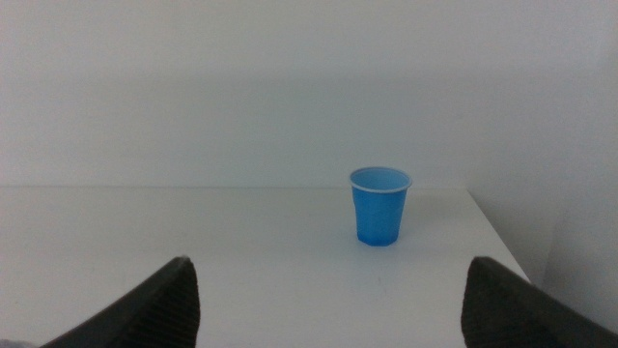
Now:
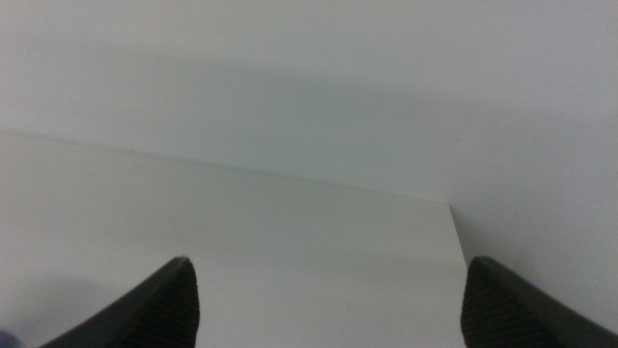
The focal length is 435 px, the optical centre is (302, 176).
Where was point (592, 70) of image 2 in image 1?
[571, 20]
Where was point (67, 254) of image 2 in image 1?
[77, 275]
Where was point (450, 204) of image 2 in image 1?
[468, 189]
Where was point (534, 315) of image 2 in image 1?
on the gripper
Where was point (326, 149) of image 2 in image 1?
[331, 151]
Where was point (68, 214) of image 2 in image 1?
[78, 244]
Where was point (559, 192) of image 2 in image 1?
[576, 154]
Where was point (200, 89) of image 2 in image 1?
[199, 111]
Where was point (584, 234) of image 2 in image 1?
[614, 183]
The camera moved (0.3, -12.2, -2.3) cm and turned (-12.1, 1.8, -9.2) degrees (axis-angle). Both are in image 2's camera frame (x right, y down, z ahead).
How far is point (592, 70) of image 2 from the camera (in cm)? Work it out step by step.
In image 1: (571, 20)
Lens distortion: small
Corrected for the turn = (571, 20) rotated by (12.1, -1.8, 9.2) degrees = (607, -39)
Parallax in y = -39 - 70 = -109 px
Pixels from centre = -39 - 176 = -215 px
Depth = (focal length × move down - pixels from centre × move ahead) / parallax = (435 × (-12.2) - (-215) × (-2.3)) / (-109) = (-5307 - 494.5) / (-109) = -5801.5 / (-109) = 53.2 cm
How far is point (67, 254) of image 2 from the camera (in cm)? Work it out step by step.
In image 1: (77, 275)
Lens distortion: small
Corrected for the turn = (77, 275) rotated by (12.1, -1.8, 9.2) degrees = (58, 145)
Parallax in y = 145 - 254 = -109 px
Pixels from centre = 145 - 176 = -31 px
Depth = (focal length × move down - pixels from centre × move ahead) / parallax = (435 × (-12.2) - (-31) × (-2.3)) / (-109) = (-5307 - 71.3) / (-109) = -5378.3 / (-109) = 49.3 cm
